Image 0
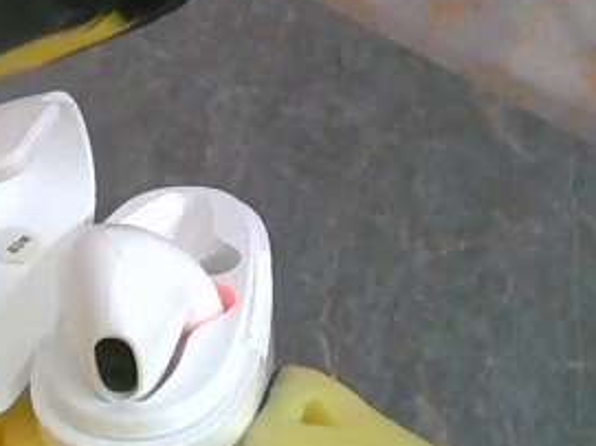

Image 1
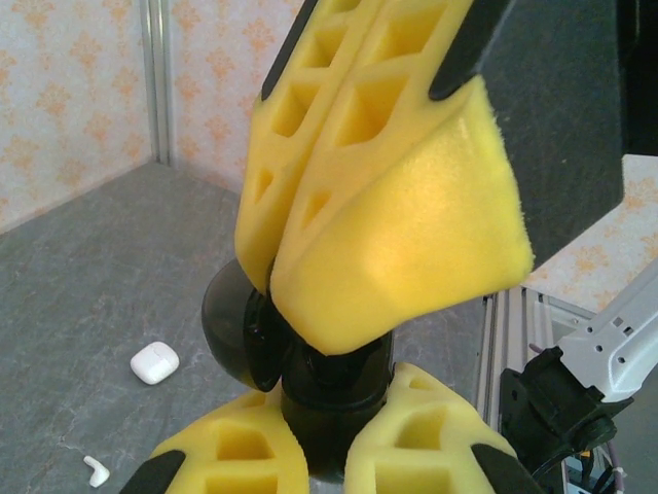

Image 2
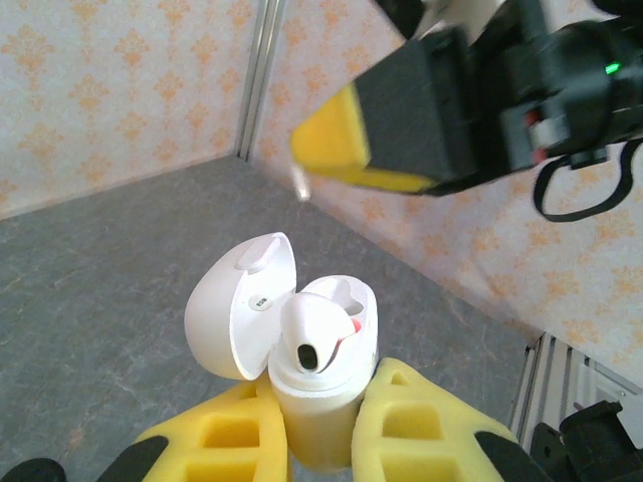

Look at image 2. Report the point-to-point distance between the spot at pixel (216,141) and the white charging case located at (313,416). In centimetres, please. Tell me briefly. roughly 85.0 cm
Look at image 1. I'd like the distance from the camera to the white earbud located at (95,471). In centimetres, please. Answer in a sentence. Its depth is about 36.9 cm.
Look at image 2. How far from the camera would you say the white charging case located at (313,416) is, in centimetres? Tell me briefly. Roughly 7.3 cm from the viewpoint.
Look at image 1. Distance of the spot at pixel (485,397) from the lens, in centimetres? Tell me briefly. 52.4 cm, roughly.
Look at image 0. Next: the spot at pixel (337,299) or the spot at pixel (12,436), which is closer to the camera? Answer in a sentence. The spot at pixel (12,436) is the nearer one.
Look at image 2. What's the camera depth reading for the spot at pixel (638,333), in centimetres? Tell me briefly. Maybe 62.4 cm.
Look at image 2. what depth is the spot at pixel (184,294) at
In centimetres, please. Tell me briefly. Around 53.8 cm.
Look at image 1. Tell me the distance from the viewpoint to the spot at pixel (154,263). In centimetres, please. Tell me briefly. Around 60.3 cm.
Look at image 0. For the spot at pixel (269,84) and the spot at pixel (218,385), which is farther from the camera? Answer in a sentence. I'd go with the spot at pixel (269,84).
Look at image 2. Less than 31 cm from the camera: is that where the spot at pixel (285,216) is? no
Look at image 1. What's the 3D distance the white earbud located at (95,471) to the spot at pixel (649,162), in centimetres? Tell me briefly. ~75.9 cm
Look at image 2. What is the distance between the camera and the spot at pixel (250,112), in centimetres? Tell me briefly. 85.8 cm from the camera.
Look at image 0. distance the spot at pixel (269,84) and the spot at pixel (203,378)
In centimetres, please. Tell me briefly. Best guess: 59.2 cm.
